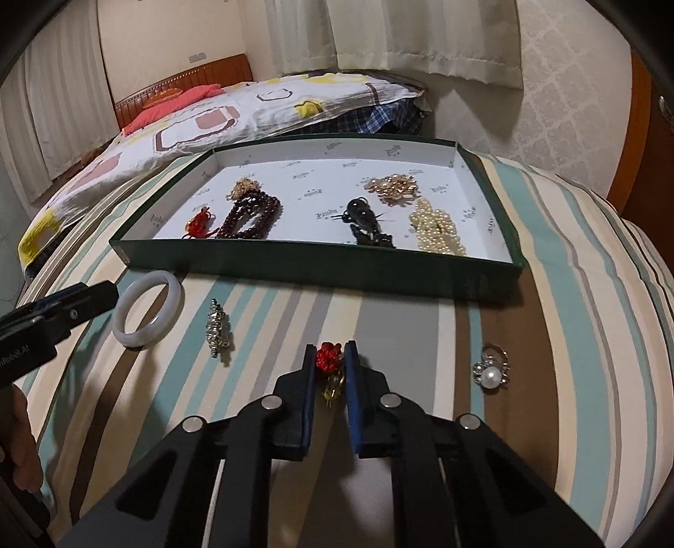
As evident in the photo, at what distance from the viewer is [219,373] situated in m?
0.129

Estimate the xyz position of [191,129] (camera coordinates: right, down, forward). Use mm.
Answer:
(-391, -454, 555)

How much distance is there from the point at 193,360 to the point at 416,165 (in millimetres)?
297

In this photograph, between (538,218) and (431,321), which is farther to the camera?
(538,218)

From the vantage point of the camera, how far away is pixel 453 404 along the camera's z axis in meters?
0.106

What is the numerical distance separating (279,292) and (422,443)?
0.416ft

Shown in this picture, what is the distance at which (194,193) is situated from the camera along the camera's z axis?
283 mm

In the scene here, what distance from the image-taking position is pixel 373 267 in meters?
0.139

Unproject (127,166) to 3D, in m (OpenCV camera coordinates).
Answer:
(-0.525, -0.320, 0.461)

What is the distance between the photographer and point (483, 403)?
103mm

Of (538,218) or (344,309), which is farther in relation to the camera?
(538,218)

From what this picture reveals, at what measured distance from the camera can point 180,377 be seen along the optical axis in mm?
128

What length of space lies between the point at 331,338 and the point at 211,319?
0.241 ft

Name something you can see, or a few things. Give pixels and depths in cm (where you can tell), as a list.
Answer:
- red knot ornament [329,356]: 10.9 cm
- green box [295,272]: 15.6 cm
- pearl ring [491,371]
- white bangle [145,312]

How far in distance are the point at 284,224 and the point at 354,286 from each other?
0.092 meters

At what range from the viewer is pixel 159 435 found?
0.340ft

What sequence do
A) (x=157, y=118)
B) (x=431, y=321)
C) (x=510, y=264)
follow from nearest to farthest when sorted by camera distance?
(x=510, y=264)
(x=431, y=321)
(x=157, y=118)

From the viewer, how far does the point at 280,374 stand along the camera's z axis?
0.416 feet
